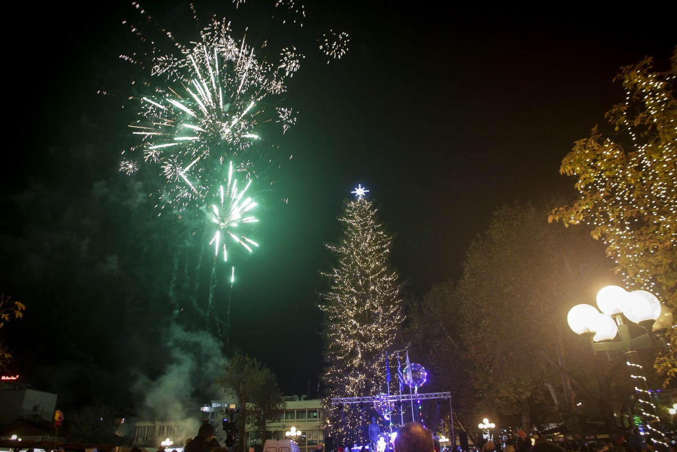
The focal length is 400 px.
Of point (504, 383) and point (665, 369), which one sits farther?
point (504, 383)

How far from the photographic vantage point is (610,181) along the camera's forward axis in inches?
253

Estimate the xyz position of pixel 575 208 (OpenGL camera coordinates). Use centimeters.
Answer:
(399, 29, -667)

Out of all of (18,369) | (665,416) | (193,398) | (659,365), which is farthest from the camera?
(193,398)

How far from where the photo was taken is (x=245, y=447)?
1886 inches

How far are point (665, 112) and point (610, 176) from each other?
111 cm

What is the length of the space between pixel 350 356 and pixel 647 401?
22.7 meters

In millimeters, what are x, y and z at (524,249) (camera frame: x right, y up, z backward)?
(8272, -1039, -17594)

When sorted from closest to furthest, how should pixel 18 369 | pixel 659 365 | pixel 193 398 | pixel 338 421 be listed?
pixel 659 365
pixel 338 421
pixel 18 369
pixel 193 398

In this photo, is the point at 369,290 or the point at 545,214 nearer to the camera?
the point at 545,214

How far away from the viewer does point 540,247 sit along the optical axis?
56.9 ft

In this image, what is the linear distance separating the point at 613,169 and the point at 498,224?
514 inches

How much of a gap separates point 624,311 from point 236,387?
1532 inches

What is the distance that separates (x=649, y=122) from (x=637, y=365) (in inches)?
143

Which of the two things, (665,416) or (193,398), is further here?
(193,398)

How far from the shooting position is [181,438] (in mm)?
46438

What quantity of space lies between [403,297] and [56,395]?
117 feet

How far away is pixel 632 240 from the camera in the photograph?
6.24m

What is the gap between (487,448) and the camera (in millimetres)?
14055

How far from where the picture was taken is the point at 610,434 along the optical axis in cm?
1129

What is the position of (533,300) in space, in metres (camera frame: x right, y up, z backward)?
(8.16, -3.13, -16.59)

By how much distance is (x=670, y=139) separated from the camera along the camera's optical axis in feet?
18.2

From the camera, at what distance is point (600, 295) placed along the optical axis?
205 inches
